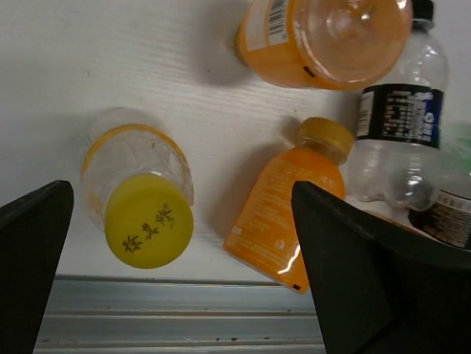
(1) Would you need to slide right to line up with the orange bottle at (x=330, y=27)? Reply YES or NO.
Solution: YES
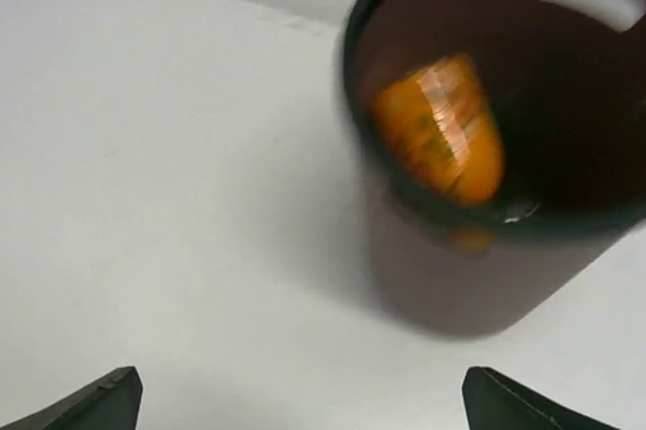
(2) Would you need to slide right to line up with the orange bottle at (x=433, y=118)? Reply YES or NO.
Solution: YES
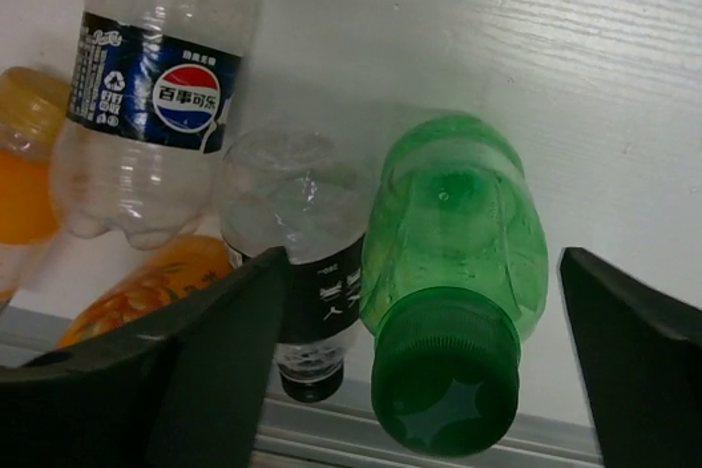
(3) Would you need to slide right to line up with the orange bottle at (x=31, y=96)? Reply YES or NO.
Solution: NO
